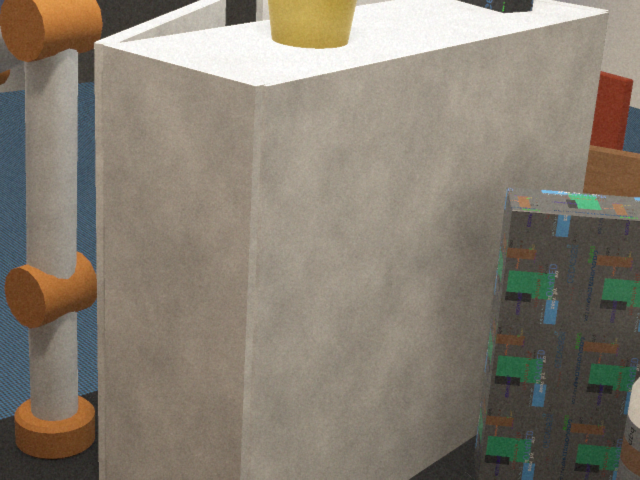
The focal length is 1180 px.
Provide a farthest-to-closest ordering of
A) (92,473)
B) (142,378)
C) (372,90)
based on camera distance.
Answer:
1. (92,473)
2. (142,378)
3. (372,90)

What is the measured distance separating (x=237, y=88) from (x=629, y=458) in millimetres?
454

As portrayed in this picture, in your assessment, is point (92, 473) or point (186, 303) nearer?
point (186, 303)

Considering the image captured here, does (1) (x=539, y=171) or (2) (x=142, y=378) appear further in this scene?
(1) (x=539, y=171)

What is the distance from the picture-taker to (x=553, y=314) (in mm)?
1026

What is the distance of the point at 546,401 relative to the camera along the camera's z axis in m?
1.06

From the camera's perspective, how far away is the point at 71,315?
107.9 centimetres

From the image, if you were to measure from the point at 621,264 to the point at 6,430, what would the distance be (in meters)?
0.60

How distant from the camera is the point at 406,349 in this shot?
104.0 centimetres

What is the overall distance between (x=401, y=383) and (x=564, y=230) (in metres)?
0.20

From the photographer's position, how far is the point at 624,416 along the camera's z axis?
1056 millimetres

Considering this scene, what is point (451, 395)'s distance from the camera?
1130 mm

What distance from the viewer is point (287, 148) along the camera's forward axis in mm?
834

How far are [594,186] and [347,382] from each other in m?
1.45

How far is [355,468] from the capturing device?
102.9cm

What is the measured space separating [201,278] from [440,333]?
28.8 centimetres

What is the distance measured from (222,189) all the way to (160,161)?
6.5 cm

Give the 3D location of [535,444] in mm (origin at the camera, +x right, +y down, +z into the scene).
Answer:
(197, 187, 1073)

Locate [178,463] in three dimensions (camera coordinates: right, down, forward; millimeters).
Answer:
(-115, 181, 953)

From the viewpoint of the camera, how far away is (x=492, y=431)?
107.2 centimetres

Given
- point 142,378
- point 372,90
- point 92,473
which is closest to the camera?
point 372,90

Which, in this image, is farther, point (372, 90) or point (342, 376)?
point (342, 376)

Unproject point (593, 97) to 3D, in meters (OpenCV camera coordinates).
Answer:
(0.276, -0.144, 1.189)
